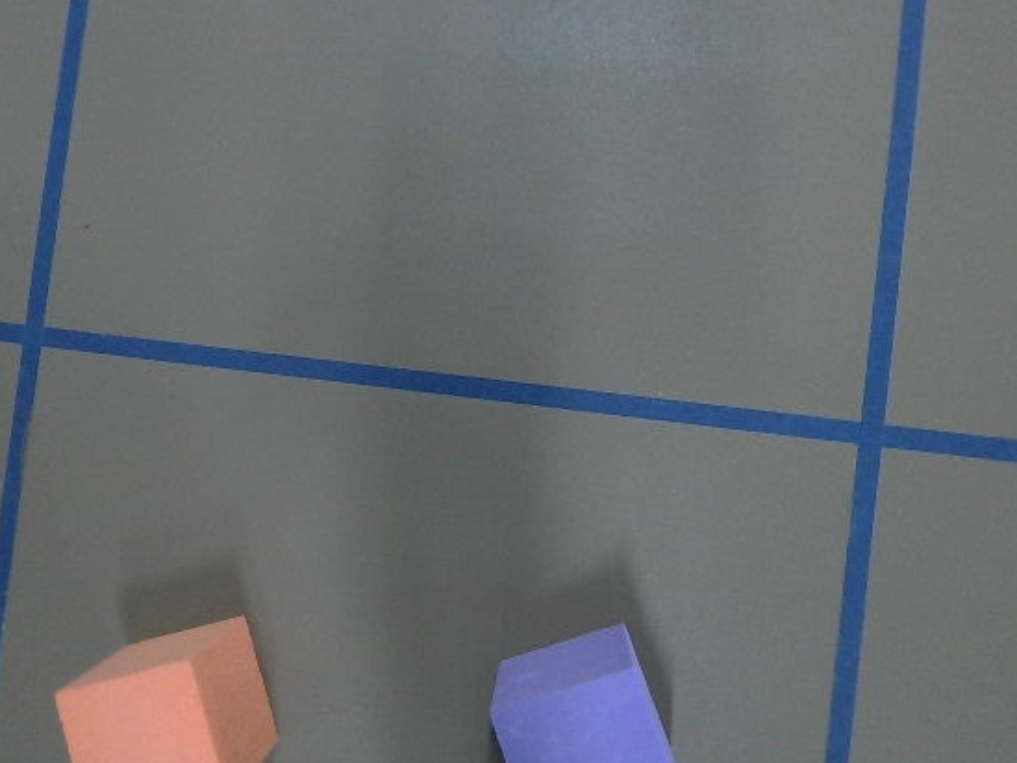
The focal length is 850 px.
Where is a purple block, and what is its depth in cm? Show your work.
Location: (573, 710)
Endpoints: (501, 744), (650, 697)
Size in pixels = sqrt((650 - 501)^2 + (744 - 697)^2) = 156 px
Physical size ≈ 6.1 cm
Depth = focal length * physical size / size in pixels = 850 * 6.1 / 156 = 33.2 cm
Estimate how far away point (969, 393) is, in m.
0.38
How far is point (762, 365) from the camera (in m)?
0.39
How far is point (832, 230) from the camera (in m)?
0.39
